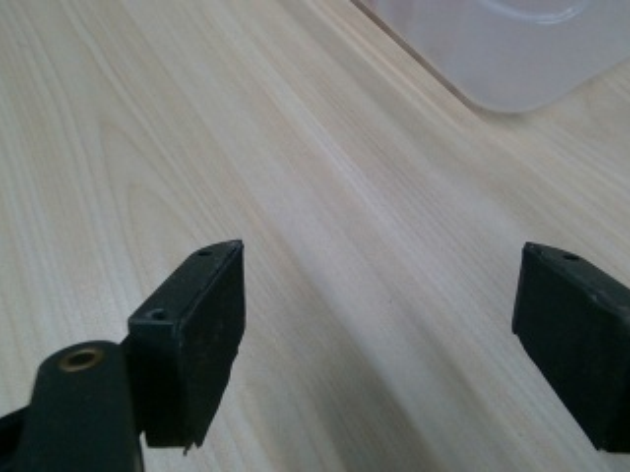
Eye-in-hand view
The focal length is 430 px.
### Is the spot at (x=109, y=128) nearer to the camera than the spot at (x=526, y=32), or the other way round?
the spot at (x=526, y=32)

### distance camera the spot at (x=203, y=101)
Answer in cm.
19.5 centimetres

### What distance separates the spot at (x=160, y=81) from the camera, in cm?
20.5 centimetres

### Compute the depth of the spot at (x=518, y=124) in camera coordinates. Answer in cm.
16.9 centimetres

### Please tell me the depth of the spot at (x=477, y=168) as seen from the camera. Answer in cm.
16.1 centimetres

### Say how far the spot at (x=268, y=36) is from the spot at (x=526, y=32). Answer in cm.
12.7 centimetres

### What depth would a depth sensor at the camera report for the spot at (x=268, y=36), in cm?
21.2 centimetres

